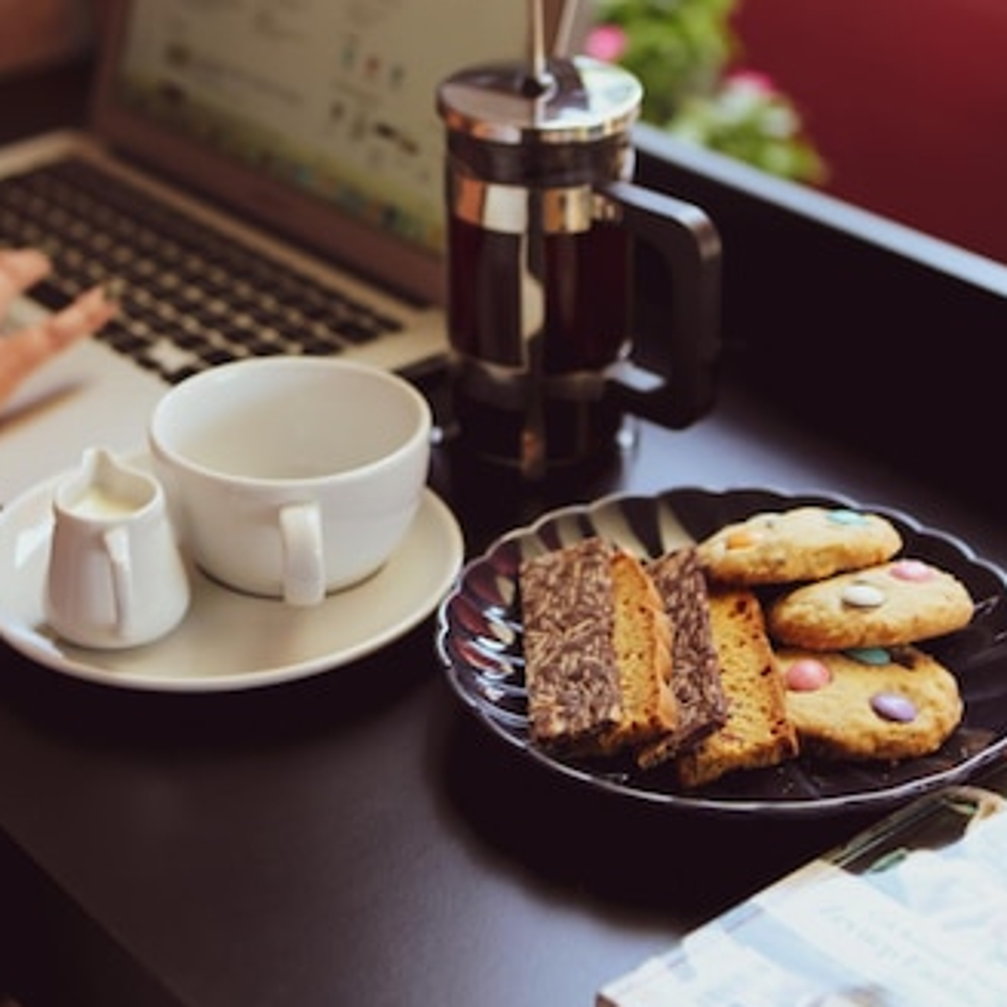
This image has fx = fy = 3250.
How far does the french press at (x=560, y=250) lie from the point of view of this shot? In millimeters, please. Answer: Roughly 1276 millimeters from the viewpoint.
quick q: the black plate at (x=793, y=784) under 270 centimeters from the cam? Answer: yes
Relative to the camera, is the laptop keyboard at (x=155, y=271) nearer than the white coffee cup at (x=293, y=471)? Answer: no
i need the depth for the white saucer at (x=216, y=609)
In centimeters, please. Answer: Roughly 121.4 centimeters from the viewpoint.
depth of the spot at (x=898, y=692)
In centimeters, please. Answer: Looks like 112.2 centimeters.
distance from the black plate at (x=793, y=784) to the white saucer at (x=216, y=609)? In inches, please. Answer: They're about 9.4 inches apart.
